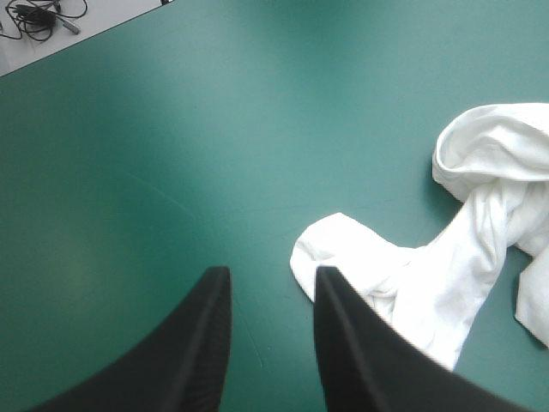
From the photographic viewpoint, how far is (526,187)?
1.180 feet

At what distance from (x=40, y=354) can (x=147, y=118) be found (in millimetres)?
267

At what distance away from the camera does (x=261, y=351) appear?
14.77 inches

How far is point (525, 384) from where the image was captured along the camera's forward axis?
33.6 cm

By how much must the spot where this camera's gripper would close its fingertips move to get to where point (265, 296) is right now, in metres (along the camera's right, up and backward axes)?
(-0.007, -0.072, -0.274)

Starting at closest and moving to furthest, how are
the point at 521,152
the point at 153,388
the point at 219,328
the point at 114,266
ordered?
1. the point at 153,388
2. the point at 219,328
3. the point at 521,152
4. the point at 114,266

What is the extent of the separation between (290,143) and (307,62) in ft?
0.37

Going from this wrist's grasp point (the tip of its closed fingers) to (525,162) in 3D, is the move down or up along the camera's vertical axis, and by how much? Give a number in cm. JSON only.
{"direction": "up", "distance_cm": 4.9}

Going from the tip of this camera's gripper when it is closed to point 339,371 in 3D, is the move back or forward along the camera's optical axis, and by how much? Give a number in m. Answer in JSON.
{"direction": "back", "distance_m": 0.033}

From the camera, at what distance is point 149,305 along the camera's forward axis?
40.6 centimetres

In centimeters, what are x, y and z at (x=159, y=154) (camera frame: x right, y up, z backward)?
(-12.6, 3.5, -47.8)

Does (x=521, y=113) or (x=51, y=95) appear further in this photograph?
(x=51, y=95)

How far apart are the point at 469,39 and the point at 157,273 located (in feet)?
1.39

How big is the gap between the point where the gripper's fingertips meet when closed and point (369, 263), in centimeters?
28.0

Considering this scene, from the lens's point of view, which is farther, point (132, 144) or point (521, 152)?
point (132, 144)

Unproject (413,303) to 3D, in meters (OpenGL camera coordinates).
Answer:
(0.122, -0.101, -0.365)

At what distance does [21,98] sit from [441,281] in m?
0.53

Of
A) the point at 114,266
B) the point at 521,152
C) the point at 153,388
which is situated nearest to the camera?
the point at 153,388

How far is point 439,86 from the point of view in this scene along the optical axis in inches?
18.22

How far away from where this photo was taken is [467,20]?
49.4cm

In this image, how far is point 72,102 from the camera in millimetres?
529

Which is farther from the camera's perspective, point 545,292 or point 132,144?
point 132,144

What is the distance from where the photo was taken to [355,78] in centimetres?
48.3

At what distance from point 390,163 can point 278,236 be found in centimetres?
13.6

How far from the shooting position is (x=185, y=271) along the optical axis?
41.5 cm

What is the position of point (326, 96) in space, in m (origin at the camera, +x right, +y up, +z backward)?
(0.062, 0.100, -0.479)

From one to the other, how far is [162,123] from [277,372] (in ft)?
0.98
